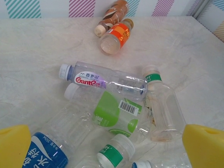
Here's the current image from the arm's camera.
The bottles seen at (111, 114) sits twenty-five centimetres from the camera.
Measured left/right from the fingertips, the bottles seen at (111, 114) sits one centimetre to the right.
